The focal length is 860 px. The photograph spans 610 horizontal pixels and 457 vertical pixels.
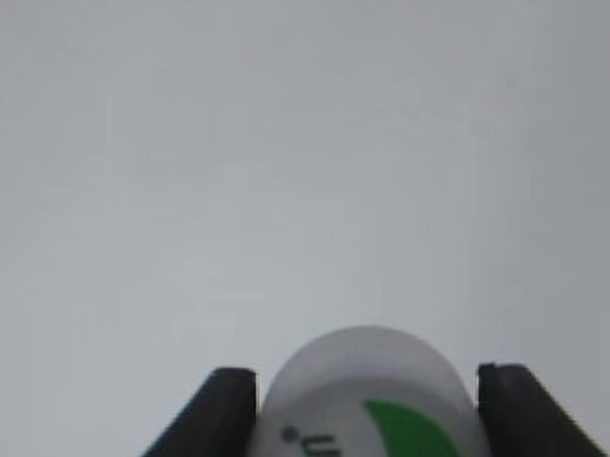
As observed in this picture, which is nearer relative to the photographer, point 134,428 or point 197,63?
point 197,63

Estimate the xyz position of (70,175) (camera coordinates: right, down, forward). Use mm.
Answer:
(-69, -16, 265)

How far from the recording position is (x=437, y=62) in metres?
0.26

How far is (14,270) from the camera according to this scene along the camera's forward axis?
27.2 centimetres

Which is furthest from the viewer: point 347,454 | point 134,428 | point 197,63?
point 134,428

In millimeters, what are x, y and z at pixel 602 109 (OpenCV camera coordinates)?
(91, -37, 259)

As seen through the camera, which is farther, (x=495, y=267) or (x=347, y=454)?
(x=495, y=267)

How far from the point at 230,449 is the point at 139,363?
185 mm

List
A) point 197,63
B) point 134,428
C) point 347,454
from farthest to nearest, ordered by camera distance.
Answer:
point 134,428 > point 197,63 > point 347,454

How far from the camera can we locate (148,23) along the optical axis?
0.26m

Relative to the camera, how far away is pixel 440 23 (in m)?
0.25

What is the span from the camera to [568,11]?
0.831ft

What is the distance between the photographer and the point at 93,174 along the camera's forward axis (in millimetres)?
265

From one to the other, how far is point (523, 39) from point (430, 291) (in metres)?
0.08

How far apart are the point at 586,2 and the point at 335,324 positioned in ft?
0.41

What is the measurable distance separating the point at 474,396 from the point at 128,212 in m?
0.12

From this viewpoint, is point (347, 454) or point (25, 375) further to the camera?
point (25, 375)

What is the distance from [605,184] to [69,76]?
0.17 m

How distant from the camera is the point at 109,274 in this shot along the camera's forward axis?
0.891ft

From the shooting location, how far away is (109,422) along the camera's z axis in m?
0.28

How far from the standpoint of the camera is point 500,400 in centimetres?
10.3

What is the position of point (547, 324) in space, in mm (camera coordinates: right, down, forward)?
(79, 31, 274)

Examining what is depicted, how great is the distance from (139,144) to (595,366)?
0.16 m
